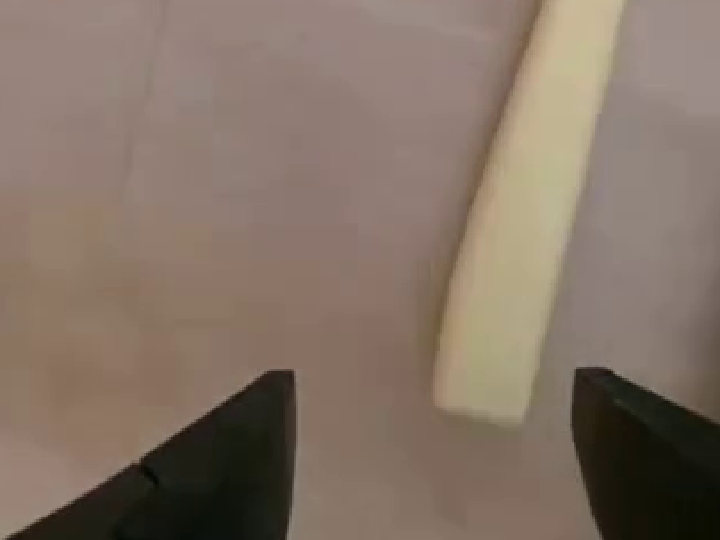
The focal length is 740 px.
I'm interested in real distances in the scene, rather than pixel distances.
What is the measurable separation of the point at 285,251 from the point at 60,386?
0.169ft

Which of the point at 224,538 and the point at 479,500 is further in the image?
the point at 479,500

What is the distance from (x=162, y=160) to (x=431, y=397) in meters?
0.072

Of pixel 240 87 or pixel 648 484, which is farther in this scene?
pixel 240 87

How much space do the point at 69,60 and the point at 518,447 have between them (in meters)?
0.119

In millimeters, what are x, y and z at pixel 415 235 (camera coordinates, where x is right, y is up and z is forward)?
(11, 7, 147)

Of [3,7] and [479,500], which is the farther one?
[479,500]

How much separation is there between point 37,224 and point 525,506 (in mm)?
117

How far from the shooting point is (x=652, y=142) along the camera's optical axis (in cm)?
14.9

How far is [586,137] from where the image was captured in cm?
14.4

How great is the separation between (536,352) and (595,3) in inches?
2.69

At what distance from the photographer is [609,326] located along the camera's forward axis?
15.5 centimetres

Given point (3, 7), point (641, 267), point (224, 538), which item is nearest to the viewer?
point (224, 538)

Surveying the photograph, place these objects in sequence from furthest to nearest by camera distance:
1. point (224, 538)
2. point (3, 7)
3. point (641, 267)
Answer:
point (641, 267)
point (3, 7)
point (224, 538)

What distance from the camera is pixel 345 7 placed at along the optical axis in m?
0.139

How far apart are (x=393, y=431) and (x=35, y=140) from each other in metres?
0.090

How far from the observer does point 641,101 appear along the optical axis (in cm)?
14.8

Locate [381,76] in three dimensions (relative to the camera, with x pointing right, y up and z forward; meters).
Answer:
(0.004, 0.037, 0.142)

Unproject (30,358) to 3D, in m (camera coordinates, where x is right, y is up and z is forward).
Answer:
(-0.064, -0.017, 0.143)

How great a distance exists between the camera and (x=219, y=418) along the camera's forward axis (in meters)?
0.087

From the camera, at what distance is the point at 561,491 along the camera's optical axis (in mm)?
161

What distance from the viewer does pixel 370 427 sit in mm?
154

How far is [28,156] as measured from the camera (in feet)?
0.448
